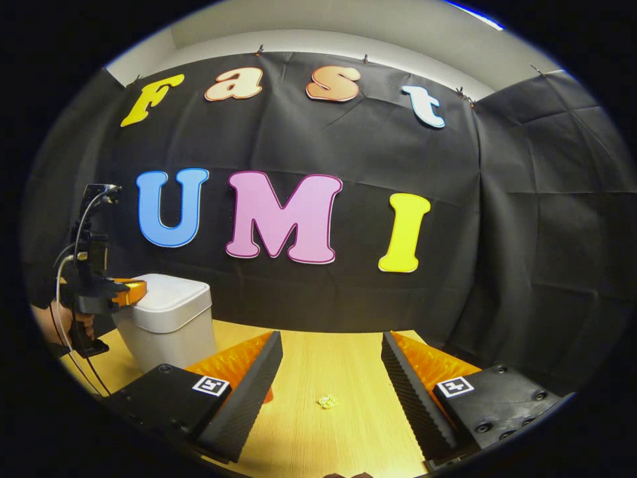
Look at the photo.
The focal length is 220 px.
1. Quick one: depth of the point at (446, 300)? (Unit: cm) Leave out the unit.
75.2
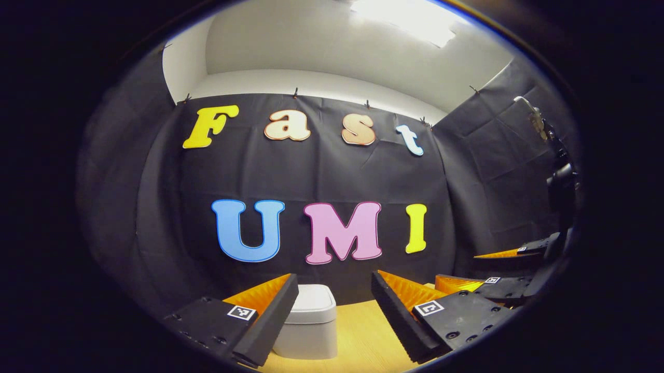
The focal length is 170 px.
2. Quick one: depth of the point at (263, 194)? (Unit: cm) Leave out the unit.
67.3
